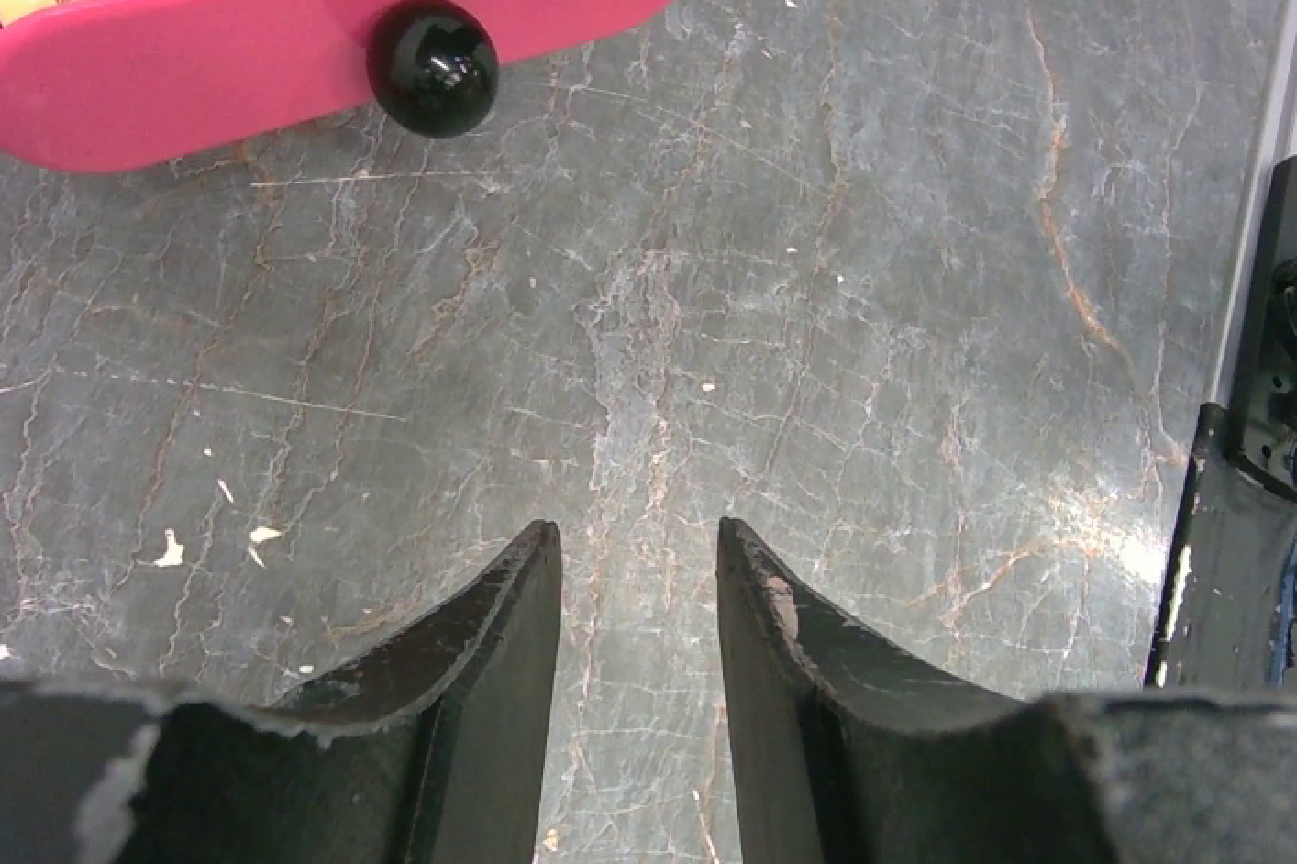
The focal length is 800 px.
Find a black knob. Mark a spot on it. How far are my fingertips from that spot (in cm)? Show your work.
Where the fingertips would meet: at (636, 538), depth: about 14.9 cm
Black knob: at (432, 61), depth: about 17.7 cm
Forward = object depth - fingertip depth = 17.7 - 14.9 = 2.8 cm
Right of the fingertips: about -4.6 cm
Down from the fingertips: about -10.3 cm
Distance = sqrt(forward^2 + right^2 + down^2) = sqrt(2.8^2 + (-4.6)^2 + (-10.3)^2) = 11.6 cm
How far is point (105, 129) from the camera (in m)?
0.17
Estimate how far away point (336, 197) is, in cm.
27.0
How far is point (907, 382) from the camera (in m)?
0.33
